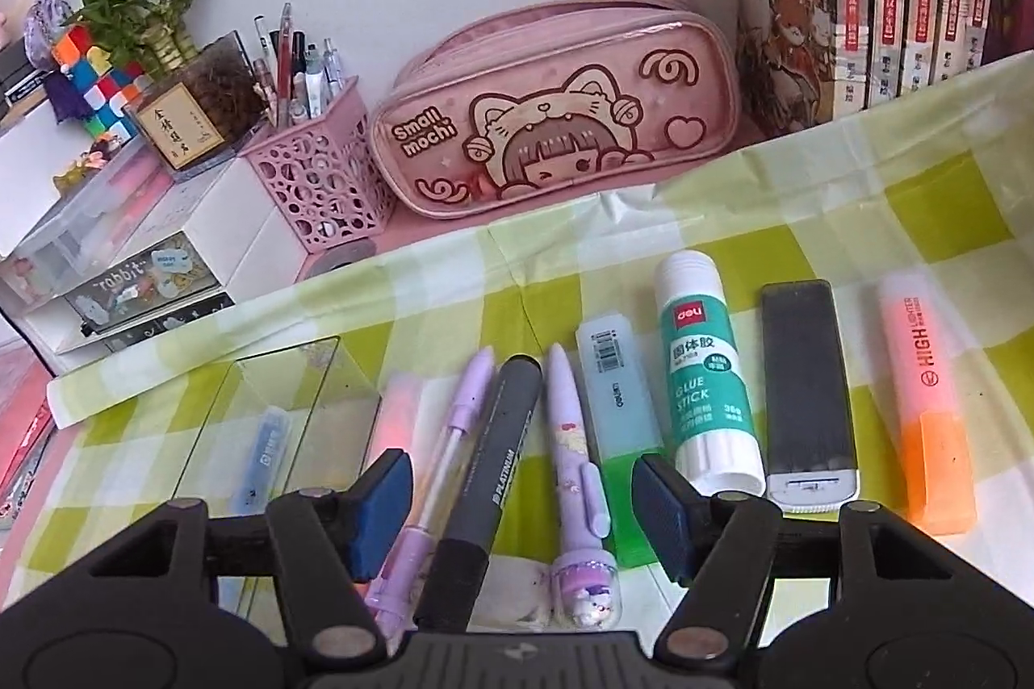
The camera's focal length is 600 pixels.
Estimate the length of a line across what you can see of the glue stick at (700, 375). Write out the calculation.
Actual size ≈ 2.8 cm
Edge pixels: (666, 381), (742, 370)
Size in pixels = √((742 - 666)² + (381 - 370)²) = 77 px
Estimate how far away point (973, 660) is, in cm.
4.2
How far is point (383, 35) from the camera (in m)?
0.39
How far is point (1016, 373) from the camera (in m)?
0.18
